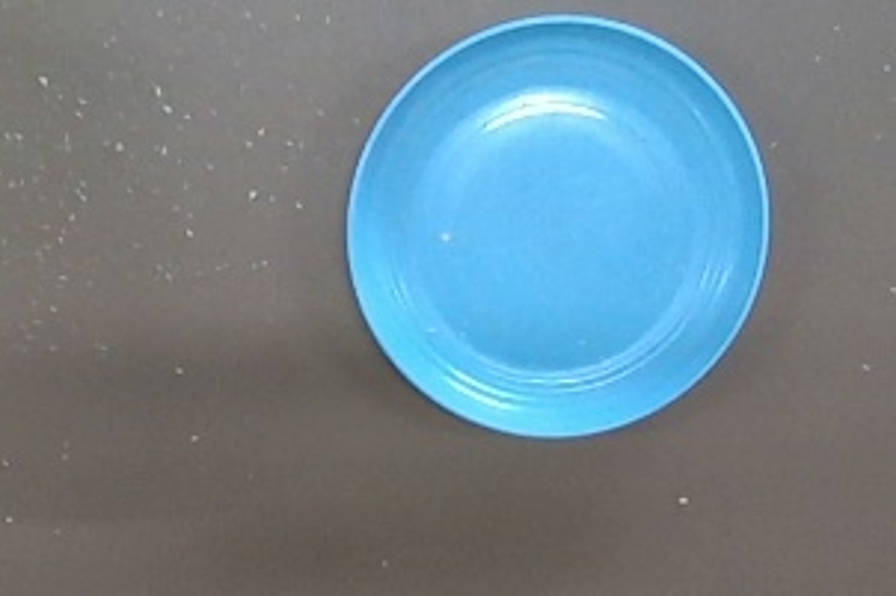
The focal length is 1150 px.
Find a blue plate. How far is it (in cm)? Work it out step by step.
Pixel: (562, 194)
Opposite edges: (348, 226), (766, 226)
Apparent span = 766 − 348 = 418 px
Real span ≈ 19.7 cm
Depth = focal length × real span ÷ apparent span = 1150 × 19.7 ÷ 418 = 54.2 cm
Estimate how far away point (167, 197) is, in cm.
55.9
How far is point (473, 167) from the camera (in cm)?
54.7
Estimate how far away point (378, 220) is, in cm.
54.7
